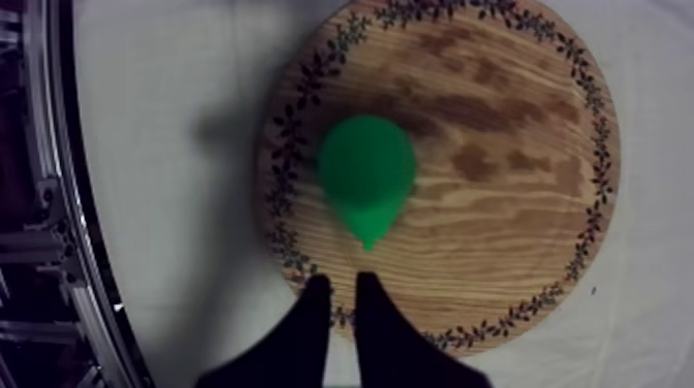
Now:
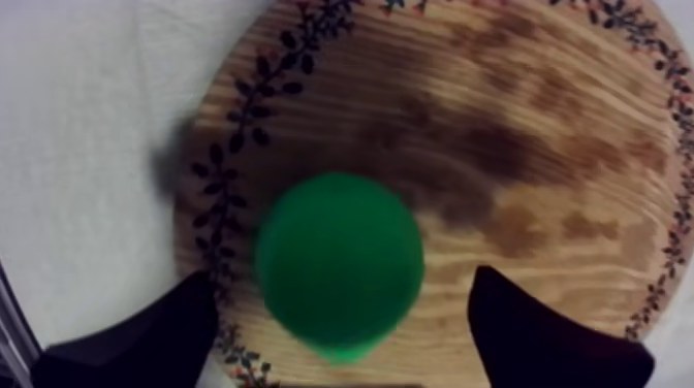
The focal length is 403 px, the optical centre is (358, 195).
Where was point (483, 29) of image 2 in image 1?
[440, 36]
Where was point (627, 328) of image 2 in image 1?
[577, 246]
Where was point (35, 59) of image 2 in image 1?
[159, 53]
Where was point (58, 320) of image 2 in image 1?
[143, 252]
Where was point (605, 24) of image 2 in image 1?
[517, 27]
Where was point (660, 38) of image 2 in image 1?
[558, 31]
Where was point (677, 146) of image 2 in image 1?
[585, 102]
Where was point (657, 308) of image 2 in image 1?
[599, 229]
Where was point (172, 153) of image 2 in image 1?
[258, 113]
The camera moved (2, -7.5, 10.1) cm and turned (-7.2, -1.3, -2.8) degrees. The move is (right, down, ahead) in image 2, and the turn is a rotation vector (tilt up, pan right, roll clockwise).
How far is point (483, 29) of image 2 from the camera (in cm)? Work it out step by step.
Same point in image 1: (440, 36)
Lens distortion: too large to triangulate
Estimated depth ≈ 14.9 cm
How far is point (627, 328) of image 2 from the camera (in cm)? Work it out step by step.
Same point in image 1: (577, 246)
Lens distortion: too large to triangulate
Estimated depth ≈ 21.3 cm
